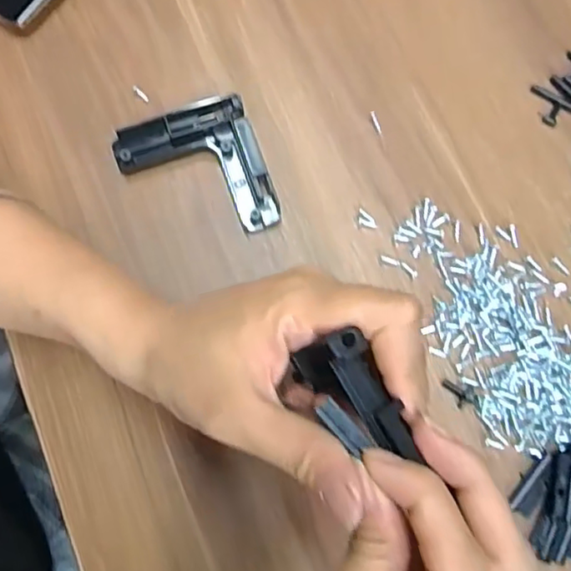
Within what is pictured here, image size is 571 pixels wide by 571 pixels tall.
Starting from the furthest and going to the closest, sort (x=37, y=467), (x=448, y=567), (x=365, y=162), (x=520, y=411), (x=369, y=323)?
(x=37, y=467) > (x=365, y=162) > (x=520, y=411) > (x=369, y=323) > (x=448, y=567)

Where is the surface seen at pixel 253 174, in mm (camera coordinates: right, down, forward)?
(-17, -59, 314)

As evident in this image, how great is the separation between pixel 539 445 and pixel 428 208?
0.130m

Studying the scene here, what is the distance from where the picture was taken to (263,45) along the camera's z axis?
34.4cm

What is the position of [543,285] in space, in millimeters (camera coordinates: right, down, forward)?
(133, 0, 307)

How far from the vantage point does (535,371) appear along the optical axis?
0.293 metres

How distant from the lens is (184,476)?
0.297 meters

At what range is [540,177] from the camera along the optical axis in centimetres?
32.5

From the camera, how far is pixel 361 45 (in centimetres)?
34.3

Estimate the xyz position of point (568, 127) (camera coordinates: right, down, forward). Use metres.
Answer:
(0.157, -0.088, 0.330)

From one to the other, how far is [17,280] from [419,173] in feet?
0.685

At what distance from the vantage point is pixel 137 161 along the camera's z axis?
0.325 m

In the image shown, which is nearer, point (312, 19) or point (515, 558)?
point (515, 558)

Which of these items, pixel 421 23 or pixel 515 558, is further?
pixel 421 23

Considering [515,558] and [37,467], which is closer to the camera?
[515,558]

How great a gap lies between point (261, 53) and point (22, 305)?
19.7 cm

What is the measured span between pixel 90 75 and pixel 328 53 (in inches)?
5.42

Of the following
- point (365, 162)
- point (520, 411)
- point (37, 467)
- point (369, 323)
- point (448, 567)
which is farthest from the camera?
point (37, 467)

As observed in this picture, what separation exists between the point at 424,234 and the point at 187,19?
0.190 m

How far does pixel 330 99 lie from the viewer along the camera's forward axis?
33.6 centimetres

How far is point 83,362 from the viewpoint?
30.5cm

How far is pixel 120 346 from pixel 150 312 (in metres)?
0.018

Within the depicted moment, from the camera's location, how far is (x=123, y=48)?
1.141ft
